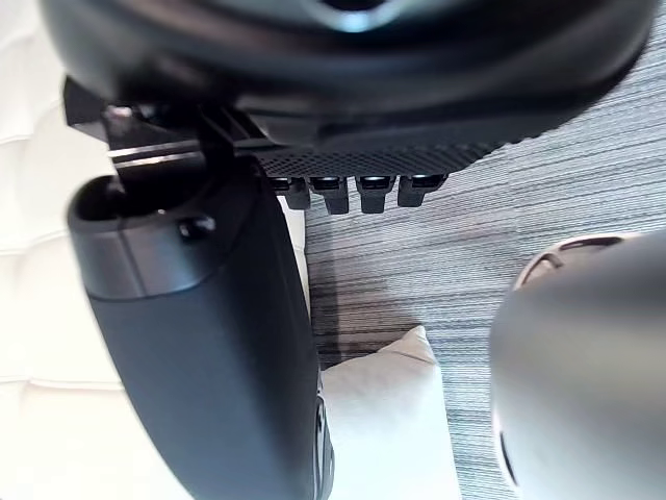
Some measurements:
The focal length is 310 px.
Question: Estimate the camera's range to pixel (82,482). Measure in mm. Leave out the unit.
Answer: 362

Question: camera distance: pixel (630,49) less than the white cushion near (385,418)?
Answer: yes

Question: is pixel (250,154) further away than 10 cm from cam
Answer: no

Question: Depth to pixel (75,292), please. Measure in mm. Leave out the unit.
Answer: 403

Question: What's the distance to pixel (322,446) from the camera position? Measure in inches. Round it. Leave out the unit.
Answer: 3

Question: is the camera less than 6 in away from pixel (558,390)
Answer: yes

